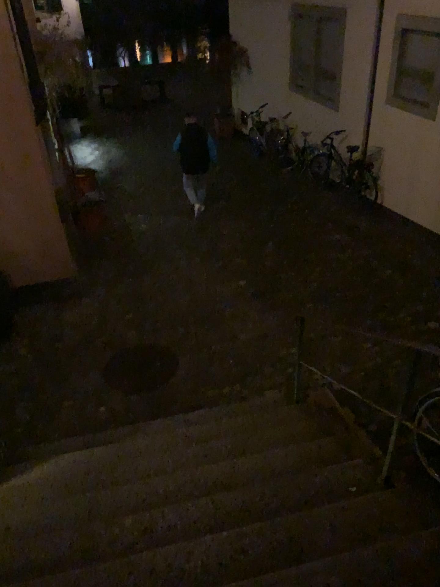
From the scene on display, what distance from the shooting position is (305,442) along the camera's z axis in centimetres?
306

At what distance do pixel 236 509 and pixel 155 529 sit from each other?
40 cm

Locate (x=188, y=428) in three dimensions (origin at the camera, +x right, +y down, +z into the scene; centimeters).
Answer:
(-23, 105, 359)

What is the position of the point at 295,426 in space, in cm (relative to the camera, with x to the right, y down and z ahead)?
(53, 96, 336)

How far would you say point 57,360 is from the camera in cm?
473

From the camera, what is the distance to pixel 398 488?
2.41m

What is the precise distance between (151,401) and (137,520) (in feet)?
5.83

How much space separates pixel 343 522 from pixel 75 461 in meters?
1.93

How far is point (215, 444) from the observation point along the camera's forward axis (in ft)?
10.6

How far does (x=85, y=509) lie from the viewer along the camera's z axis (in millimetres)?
2633

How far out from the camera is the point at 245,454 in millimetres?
3020

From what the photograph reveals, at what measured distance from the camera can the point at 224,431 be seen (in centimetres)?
346

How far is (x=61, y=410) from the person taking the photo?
4133 mm

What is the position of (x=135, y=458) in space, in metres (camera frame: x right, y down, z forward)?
(-0.55, 1.13, 3.20)

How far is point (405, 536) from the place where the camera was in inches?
78.8
